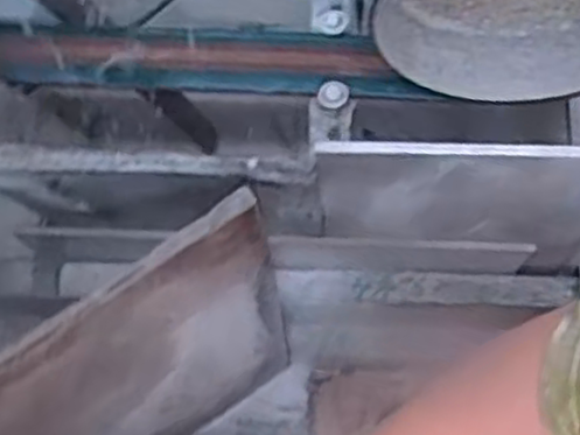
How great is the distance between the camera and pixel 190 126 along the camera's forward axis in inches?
51.36

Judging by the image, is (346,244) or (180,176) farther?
(346,244)

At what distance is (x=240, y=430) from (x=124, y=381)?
0.435 metres

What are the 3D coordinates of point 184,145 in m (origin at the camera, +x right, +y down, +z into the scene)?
(-0.160, -0.111, 1.308)

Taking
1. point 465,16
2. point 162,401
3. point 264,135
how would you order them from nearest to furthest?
point 465,16 < point 162,401 < point 264,135

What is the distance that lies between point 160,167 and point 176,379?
0.304m

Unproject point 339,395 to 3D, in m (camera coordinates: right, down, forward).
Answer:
(0.069, 0.251, 1.207)

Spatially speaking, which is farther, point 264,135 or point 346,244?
point 264,135

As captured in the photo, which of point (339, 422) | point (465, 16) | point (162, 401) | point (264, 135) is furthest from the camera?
point (264, 135)

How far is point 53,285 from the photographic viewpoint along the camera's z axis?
111.0cm

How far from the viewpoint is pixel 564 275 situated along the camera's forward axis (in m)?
1.074

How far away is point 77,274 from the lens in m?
1.119

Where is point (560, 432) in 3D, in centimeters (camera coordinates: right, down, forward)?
(8.7, 6.9, 27.2)

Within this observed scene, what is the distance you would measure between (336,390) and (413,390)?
5.32 inches

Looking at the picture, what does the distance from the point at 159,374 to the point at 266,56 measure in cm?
34.3

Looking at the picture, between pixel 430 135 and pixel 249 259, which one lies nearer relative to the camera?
pixel 249 259

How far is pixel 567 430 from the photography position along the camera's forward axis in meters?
0.270

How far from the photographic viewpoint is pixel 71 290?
112.3 centimetres

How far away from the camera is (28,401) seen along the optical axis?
2.368 feet

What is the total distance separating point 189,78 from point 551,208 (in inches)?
15.47

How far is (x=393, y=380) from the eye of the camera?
4.150ft

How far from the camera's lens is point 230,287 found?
81.1 centimetres

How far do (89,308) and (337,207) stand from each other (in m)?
0.322
